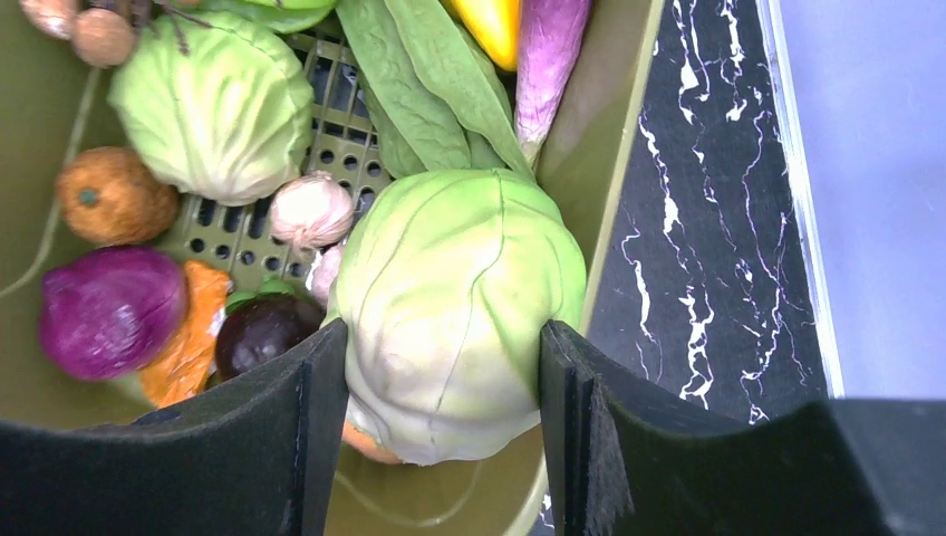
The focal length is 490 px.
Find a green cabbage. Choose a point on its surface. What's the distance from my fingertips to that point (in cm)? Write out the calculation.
Where the fingertips would meet: at (446, 329), depth ≈ 14.9 cm
Green cabbage: at (461, 270), depth ≈ 12.9 cm
Ahead = object depth - fingertip depth = 12.9 - 14.9 = -2.0 cm
Right of the fingertips ≈ 0.5 cm
Down from the fingertips ≈ -1.8 cm
Straight-line distance = sqrt(ahead^2 + right^2 + down^2) = sqrt((-2.0)^2 + 0.5^2 + (-1.8)^2) = 2.7 cm
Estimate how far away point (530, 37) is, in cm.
25.7
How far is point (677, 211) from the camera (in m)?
0.379
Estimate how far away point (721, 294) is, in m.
0.385
